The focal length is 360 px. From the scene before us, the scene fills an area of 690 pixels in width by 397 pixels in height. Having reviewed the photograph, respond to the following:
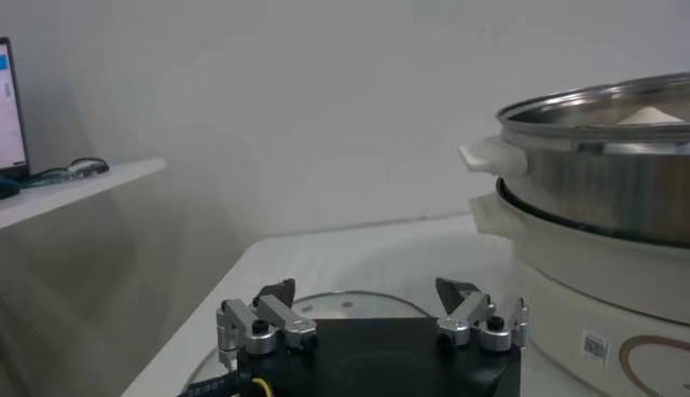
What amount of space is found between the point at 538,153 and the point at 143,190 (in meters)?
0.767

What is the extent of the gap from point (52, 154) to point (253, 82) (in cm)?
49.4

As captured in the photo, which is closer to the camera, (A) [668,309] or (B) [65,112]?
(A) [668,309]

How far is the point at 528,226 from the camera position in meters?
0.284

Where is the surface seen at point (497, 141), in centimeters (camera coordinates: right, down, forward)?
(13.6, -5.6, 31.6)

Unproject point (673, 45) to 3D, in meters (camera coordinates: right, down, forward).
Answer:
(0.512, -0.247, 0.552)

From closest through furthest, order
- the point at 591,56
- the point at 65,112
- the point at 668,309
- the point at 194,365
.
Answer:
the point at 668,309 → the point at 194,365 → the point at 591,56 → the point at 65,112

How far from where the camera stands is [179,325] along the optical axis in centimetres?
87.4

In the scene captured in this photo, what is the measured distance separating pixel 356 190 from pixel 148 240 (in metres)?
0.494

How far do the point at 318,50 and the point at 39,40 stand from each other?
1.827 ft

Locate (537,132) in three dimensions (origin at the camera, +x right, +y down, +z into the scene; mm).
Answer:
(139, -52, 256)

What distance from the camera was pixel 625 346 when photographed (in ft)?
0.781

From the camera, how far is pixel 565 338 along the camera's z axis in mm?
282

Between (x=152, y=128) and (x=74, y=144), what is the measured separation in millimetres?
190

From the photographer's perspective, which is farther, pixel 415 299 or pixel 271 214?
pixel 271 214

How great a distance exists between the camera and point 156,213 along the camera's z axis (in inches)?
30.71

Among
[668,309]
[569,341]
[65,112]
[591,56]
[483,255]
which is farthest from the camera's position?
[65,112]

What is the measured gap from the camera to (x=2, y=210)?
1.239 feet

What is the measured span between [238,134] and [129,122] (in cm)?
23.3

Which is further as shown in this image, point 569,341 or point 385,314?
point 385,314

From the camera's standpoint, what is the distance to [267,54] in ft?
2.102

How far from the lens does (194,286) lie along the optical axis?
0.831m

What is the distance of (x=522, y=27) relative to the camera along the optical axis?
573 millimetres
